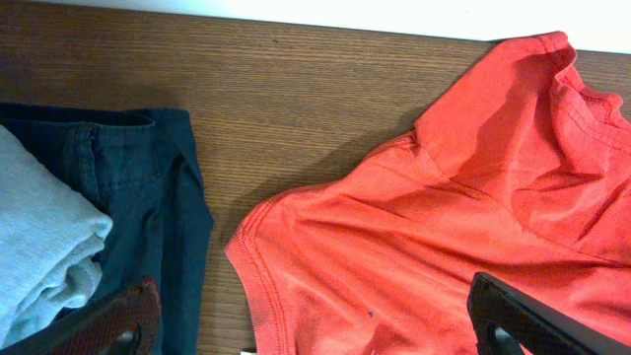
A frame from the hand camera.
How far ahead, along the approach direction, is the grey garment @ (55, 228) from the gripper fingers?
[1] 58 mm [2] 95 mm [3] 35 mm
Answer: 1
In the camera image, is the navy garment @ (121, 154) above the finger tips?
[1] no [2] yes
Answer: 2
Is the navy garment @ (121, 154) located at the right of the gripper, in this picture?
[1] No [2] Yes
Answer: 1
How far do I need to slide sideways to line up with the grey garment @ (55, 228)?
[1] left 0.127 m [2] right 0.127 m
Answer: 1
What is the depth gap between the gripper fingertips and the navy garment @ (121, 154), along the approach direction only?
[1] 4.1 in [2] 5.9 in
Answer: 1
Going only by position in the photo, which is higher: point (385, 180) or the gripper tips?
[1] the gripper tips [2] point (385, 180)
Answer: 2
